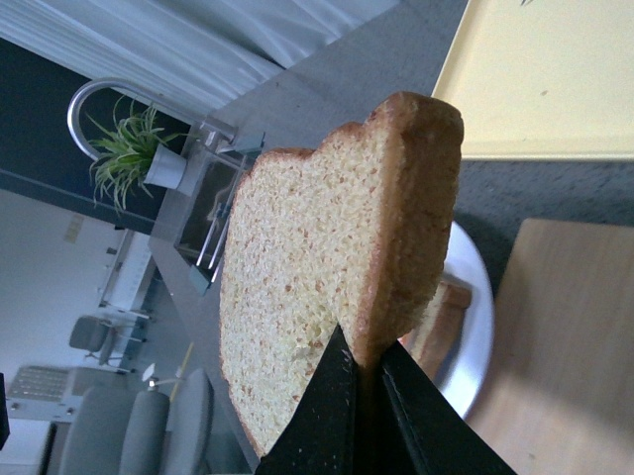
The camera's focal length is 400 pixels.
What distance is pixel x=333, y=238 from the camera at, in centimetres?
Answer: About 10.5 centimetres
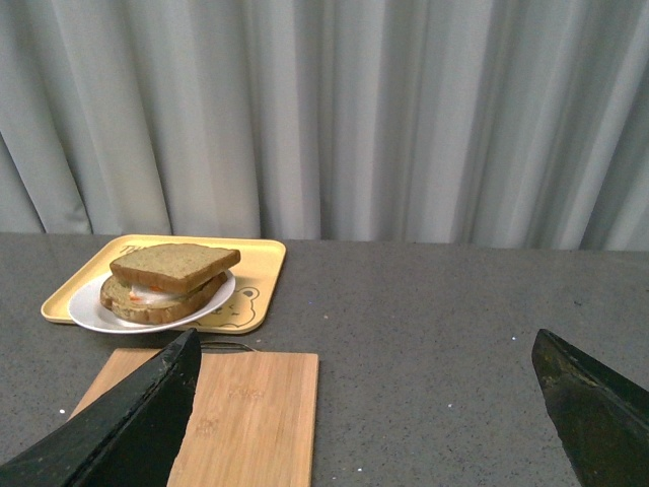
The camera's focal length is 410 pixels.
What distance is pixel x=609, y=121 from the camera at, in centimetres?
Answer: About 60.0 centimetres
